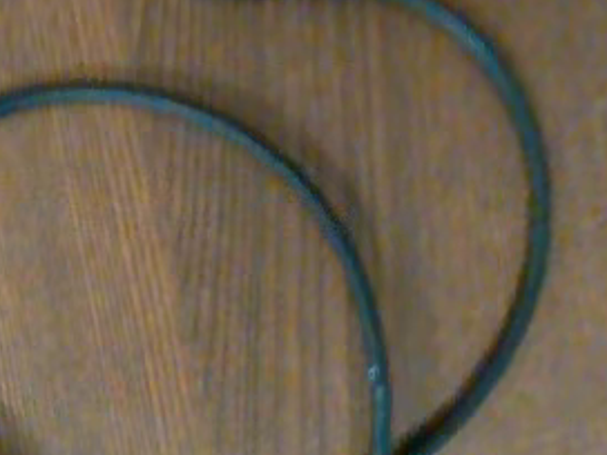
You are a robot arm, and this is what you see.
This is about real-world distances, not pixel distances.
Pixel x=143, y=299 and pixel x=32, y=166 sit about 4.7 cm from each other.
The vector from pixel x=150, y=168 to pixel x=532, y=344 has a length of 11.7 cm.
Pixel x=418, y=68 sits 20.8 cm from the camera.
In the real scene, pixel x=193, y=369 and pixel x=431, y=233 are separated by 7.6 cm, point to point.
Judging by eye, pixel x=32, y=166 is 18.9 cm from the camera.
